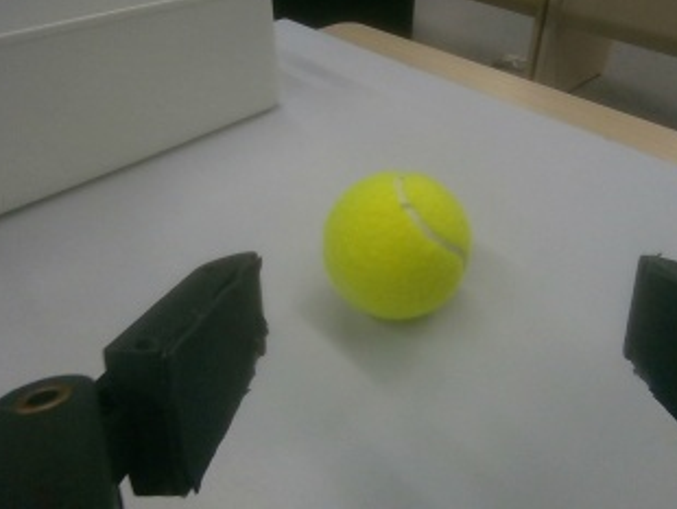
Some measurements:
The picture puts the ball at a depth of 0.188 meters.
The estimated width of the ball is 0.062 meters.
